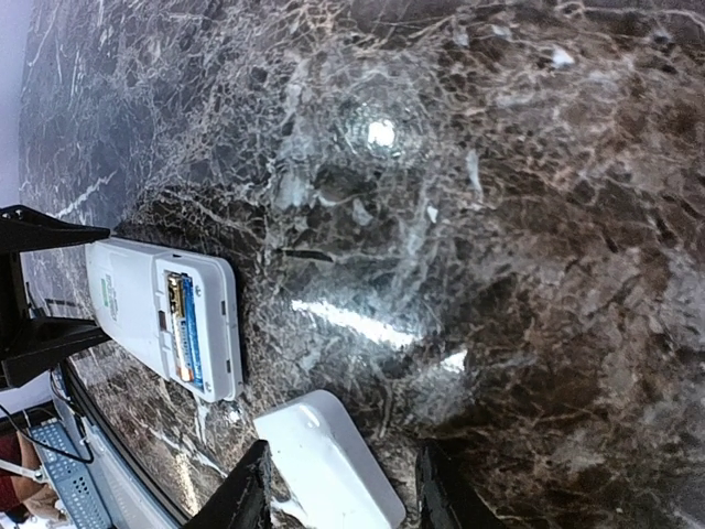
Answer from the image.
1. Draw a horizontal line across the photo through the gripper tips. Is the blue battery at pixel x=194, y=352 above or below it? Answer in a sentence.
In the photo, the blue battery at pixel x=194, y=352 is above the gripper tips.
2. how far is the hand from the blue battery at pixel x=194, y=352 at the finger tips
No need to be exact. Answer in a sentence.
The gap between the jaw tips and the blue battery at pixel x=194, y=352 is about 7cm.
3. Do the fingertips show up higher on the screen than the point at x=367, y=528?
Yes.
